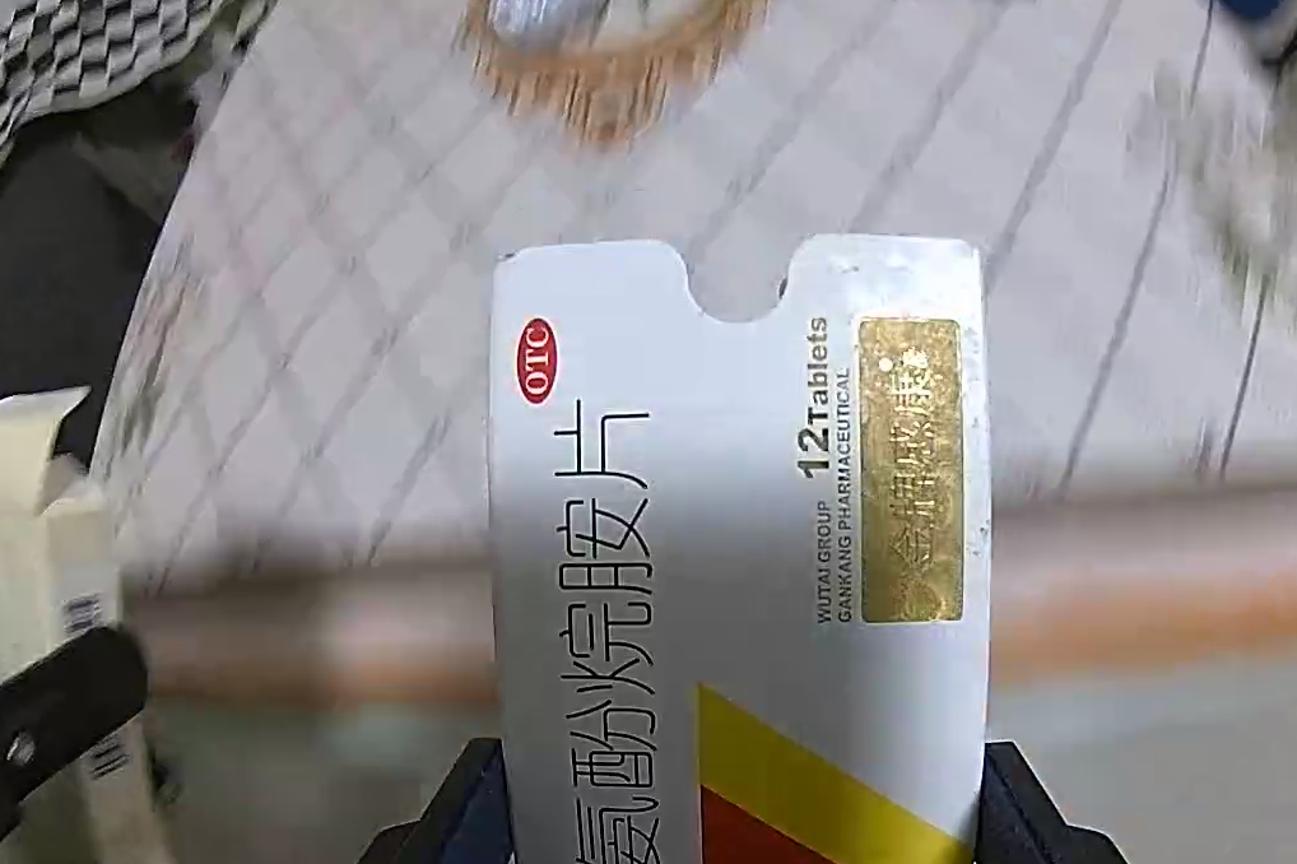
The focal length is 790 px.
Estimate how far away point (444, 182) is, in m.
0.348
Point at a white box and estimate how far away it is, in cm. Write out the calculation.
Position in the image: (749, 678)
Edge pixels: (502, 681), (988, 668)
Size in the image = sqrt((988 - 502)**2 + (681 - 668)**2) = 486 px
True size ~ 6.8 cm
Distance from the camera = focal length * true size / size in the image = 790 * 6.8 / 486 = 11.1 cm
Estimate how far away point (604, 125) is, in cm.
34.3
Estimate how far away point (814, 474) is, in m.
0.106
